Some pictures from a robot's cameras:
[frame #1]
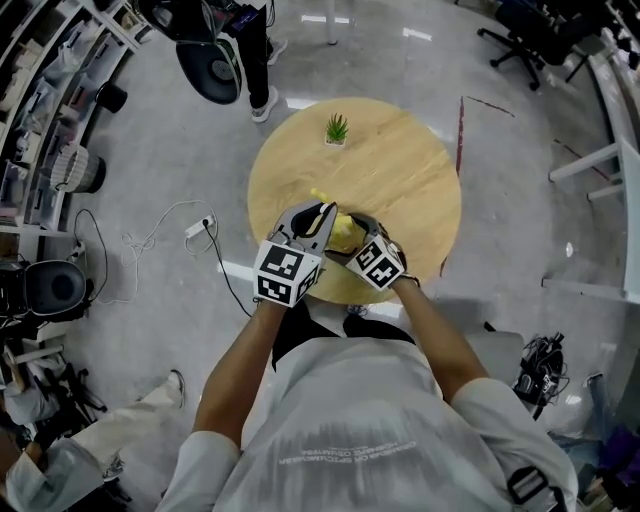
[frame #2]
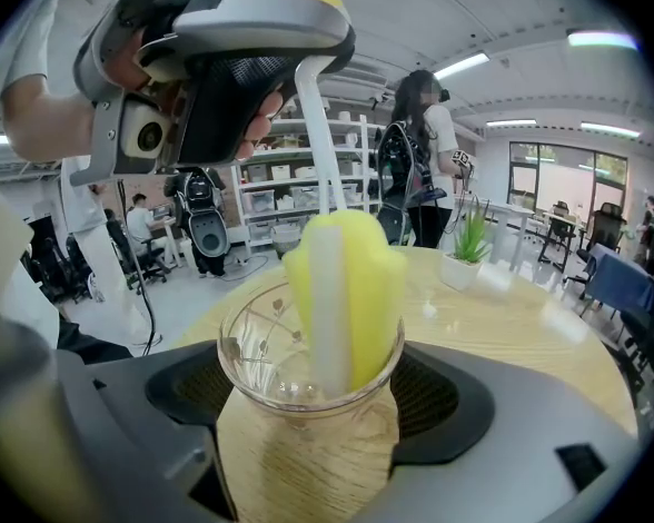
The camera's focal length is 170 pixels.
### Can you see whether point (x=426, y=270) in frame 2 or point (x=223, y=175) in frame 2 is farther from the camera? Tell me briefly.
Point (x=223, y=175) in frame 2 is further.

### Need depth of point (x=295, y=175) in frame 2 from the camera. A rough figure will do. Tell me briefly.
Estimated at 2.4 meters.

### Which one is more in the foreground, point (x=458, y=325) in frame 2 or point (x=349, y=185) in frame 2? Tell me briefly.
Point (x=458, y=325) in frame 2 is nearer the lens.

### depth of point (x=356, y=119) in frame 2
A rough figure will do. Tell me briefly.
Close to 2.6 meters.

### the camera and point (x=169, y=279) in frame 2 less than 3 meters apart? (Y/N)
Y

